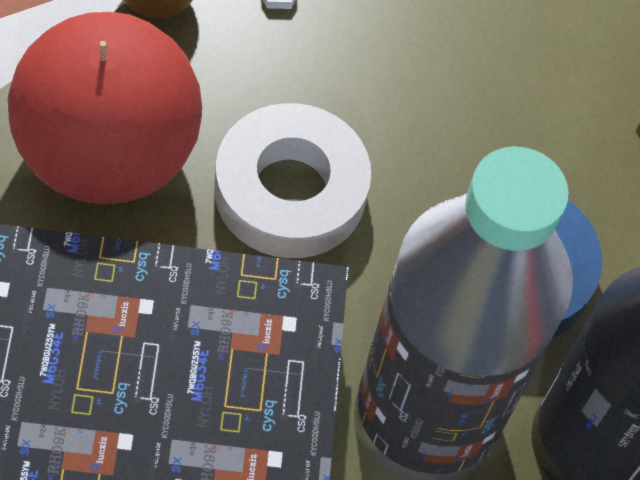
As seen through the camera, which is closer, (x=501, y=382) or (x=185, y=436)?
(x=501, y=382)

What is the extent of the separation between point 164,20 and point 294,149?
0.094 m

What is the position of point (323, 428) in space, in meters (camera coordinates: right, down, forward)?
(0.001, 0.073, 0.623)

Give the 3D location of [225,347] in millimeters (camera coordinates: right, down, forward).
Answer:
(-37, 42, 635)

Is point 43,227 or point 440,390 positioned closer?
point 440,390

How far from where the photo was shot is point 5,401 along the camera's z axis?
61.6 centimetres

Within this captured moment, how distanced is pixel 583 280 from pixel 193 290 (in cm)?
16.6

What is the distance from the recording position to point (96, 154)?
0.641m

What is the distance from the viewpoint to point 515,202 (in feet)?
1.622

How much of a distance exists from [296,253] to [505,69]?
14.2 cm

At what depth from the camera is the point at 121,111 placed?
25.13 inches

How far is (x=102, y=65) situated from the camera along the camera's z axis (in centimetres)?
64.1

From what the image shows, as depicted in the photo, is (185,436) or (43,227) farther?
(43,227)

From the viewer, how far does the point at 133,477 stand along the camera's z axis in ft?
1.989

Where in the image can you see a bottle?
(466,320)

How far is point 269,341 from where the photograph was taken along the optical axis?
0.638m

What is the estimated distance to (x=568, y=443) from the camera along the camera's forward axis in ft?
2.044

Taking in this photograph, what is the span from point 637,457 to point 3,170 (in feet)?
0.970
